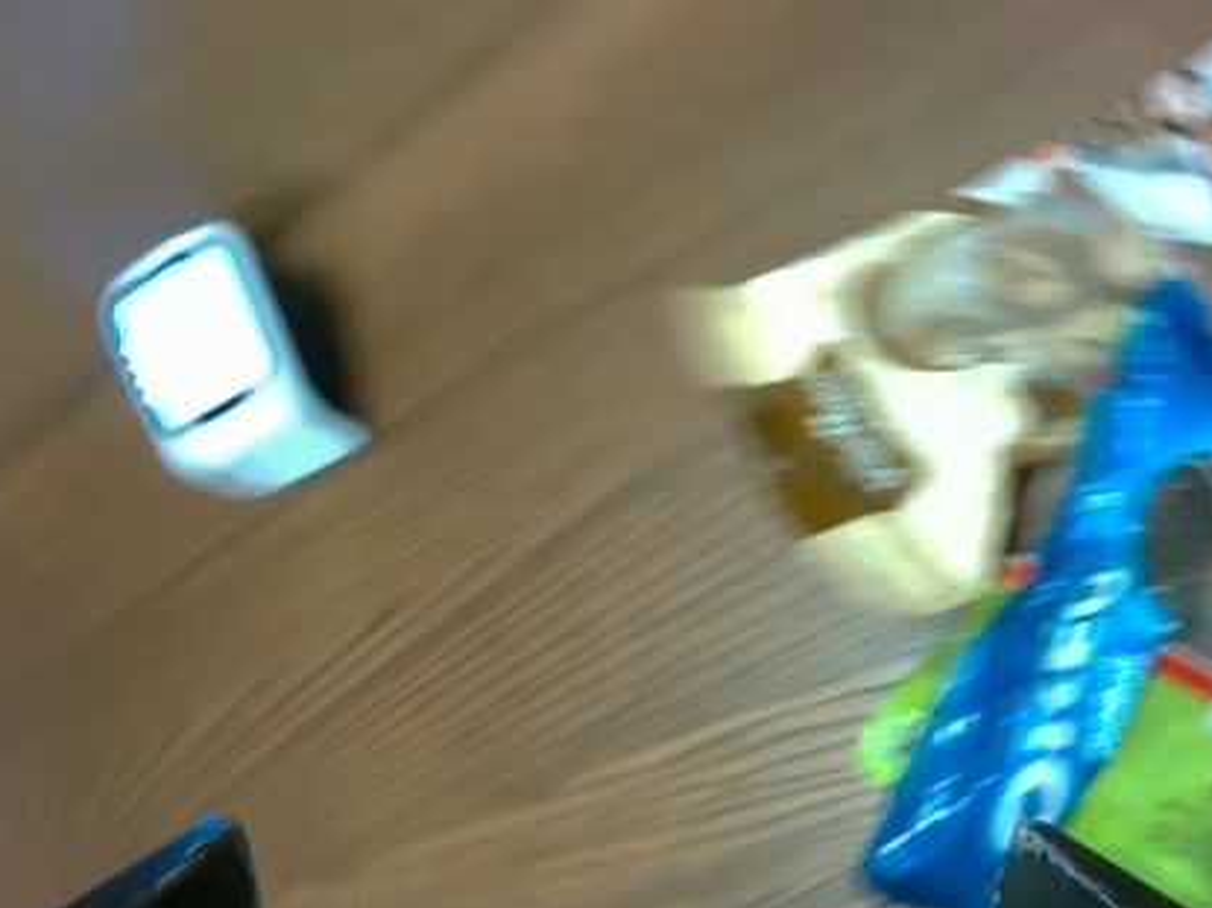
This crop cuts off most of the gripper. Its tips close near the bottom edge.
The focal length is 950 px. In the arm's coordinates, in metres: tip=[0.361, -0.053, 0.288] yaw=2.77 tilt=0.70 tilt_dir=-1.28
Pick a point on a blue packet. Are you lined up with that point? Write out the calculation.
Blue packet: pixel (1029, 722)
Going straight down, the gripper lands at: (956, 707)
Offset right in the picture ~ 0.019 m
Offset up in the picture ~ -0.003 m
Picture right, in the arm's axes = (cos(yaw), sin(yaw)) = (cos(2.77), sin(2.77)) = (-0.932, 0.363)
Picture up, in the arm's axes = (-sin(yaw), cos(yaw)) = (-0.363, -0.932)
Move = offset right * picture right + offset up * picture up = 0.019 * (-0.932, 0.363) + (-0.003) * (-0.363, -0.932) = (-0.017, 0.010) m
Goal = tip + move = (0.361, -0.053) + (-0.017, 0.010) = (0.344, -0.043) m
Distance to move = sqrt((-0.017)**2 + 0.010**2) = 0.01972 m
Lined up (within 0.02 m)? 0.01972 < 0.02, so yes
